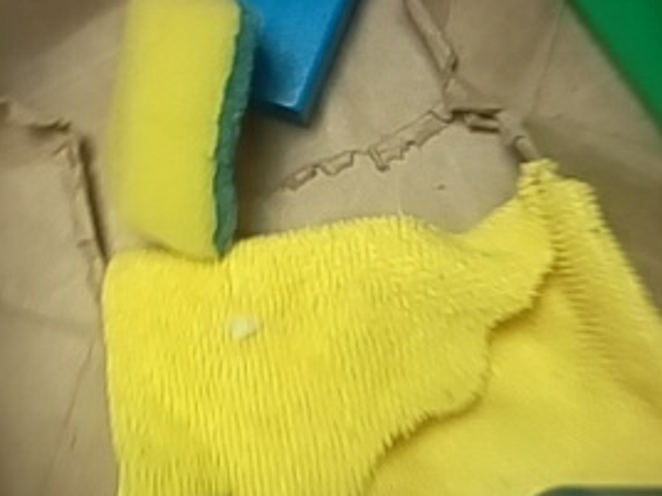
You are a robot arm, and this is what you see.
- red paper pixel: Not in frame
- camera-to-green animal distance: Green animal not visible
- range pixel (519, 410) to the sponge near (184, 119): 104mm
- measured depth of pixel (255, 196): 225mm
